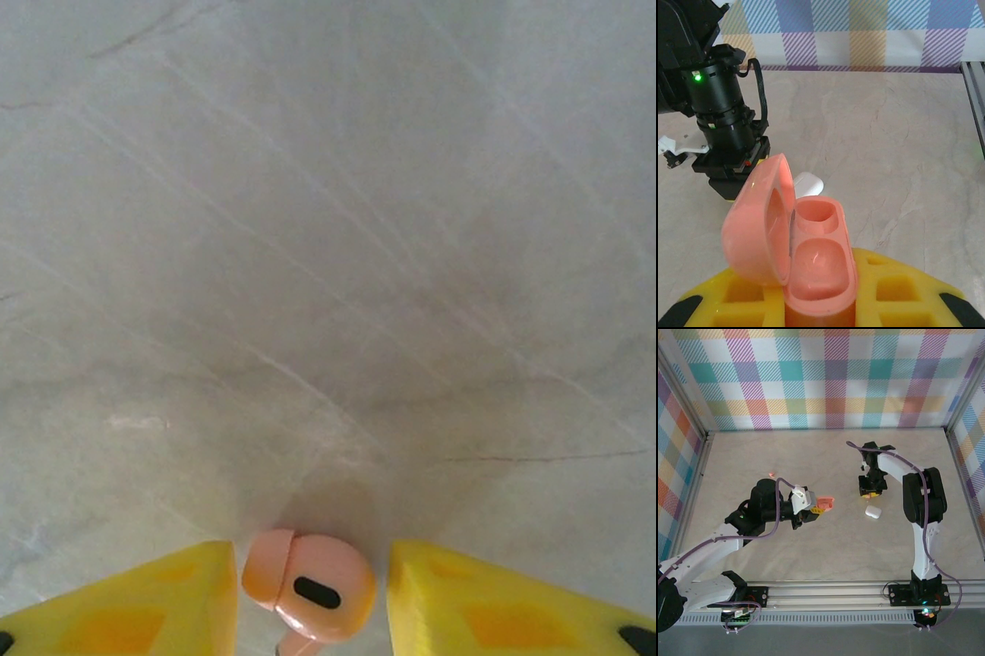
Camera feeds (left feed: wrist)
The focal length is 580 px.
Prompt: Give the end-effector-frame move to the pink earbud at (308, 586), all three parts.
Response: left: 0.0 centimetres / down: 0.3 centimetres / back: 0.1 centimetres

